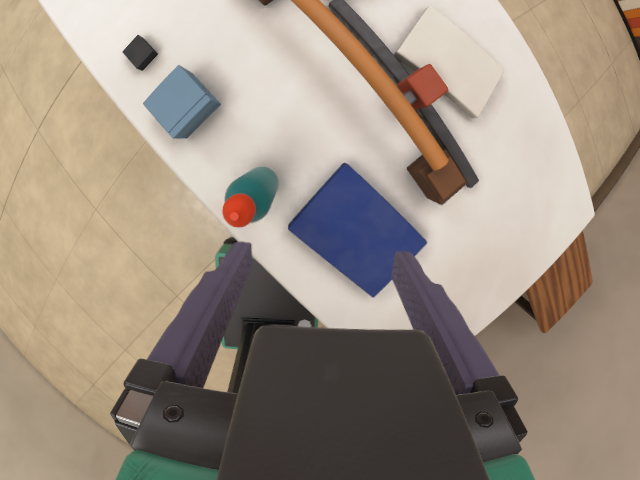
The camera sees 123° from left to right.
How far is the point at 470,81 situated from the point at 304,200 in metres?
0.354

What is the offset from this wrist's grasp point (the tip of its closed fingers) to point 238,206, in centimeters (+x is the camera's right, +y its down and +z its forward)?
(-7.8, -4.3, 10.1)

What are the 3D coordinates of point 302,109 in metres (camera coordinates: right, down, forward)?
(-0.027, -0.205, 0.436)

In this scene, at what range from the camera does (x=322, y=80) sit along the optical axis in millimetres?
423

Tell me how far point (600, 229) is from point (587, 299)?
0.493 meters

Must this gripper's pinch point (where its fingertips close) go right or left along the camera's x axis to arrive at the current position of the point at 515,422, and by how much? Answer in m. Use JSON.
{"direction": "right", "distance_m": 0.052}

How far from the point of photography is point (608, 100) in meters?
1.128

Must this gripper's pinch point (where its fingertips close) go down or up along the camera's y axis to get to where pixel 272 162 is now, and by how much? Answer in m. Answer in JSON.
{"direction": "up", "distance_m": 0.135}

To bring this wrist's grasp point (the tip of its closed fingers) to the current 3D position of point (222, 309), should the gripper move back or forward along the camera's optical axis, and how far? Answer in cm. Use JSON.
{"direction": "back", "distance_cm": 5.8}

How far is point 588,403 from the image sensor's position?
696 mm

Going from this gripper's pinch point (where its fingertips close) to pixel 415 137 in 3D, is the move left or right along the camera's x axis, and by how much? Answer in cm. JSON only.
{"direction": "right", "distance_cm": 12.7}

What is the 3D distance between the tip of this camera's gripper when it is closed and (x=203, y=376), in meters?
0.098

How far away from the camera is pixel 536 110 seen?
17.82 inches

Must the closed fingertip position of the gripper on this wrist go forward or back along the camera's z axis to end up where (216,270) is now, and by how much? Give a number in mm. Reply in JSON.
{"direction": "back", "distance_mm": 39}

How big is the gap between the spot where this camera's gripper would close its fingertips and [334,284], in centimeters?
37.6

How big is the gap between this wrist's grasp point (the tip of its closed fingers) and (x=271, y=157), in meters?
0.332

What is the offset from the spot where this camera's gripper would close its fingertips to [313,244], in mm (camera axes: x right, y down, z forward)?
(-12, -4, 311)

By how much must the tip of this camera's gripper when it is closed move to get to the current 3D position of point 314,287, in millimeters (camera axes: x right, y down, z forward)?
(-12, 75, 368)

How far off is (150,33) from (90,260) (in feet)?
4.397

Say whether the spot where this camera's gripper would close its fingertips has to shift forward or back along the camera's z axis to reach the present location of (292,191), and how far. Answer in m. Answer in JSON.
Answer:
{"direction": "forward", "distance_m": 0.309}
